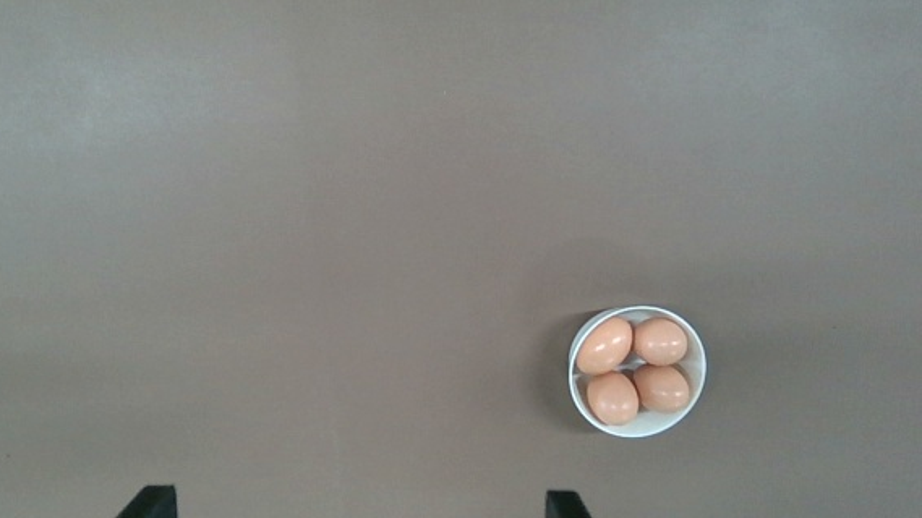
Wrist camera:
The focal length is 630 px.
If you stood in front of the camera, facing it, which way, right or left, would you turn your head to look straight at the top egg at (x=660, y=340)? left
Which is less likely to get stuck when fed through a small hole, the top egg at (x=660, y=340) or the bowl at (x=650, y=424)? the top egg
